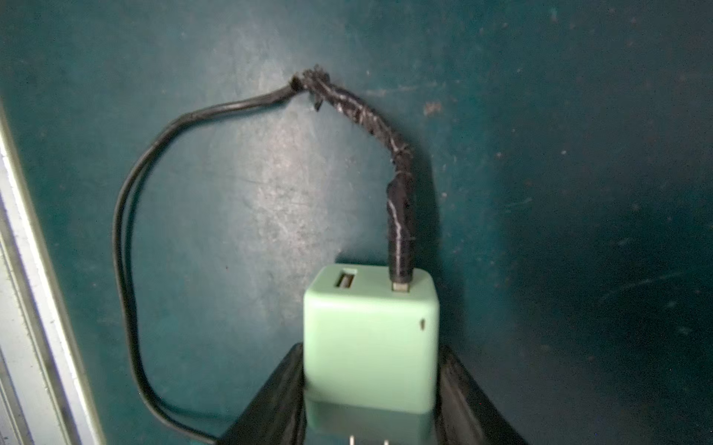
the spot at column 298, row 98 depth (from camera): 9.5 cm
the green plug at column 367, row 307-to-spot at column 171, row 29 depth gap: 2.1 cm
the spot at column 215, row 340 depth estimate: 11.1 cm
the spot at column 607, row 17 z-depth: 8.2 cm
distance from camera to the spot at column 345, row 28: 9.0 cm
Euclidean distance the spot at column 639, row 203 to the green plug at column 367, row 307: 10.1 cm
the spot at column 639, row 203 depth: 8.7 cm
